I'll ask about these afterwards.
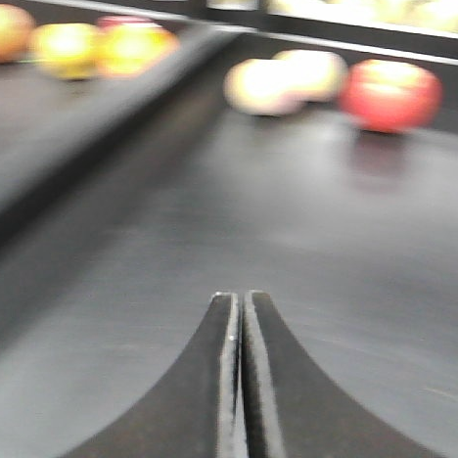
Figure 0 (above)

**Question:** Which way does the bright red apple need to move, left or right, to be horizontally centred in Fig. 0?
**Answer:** left

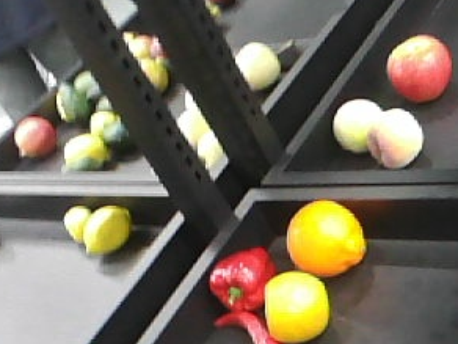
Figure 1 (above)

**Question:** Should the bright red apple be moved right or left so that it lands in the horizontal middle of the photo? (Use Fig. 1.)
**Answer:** left

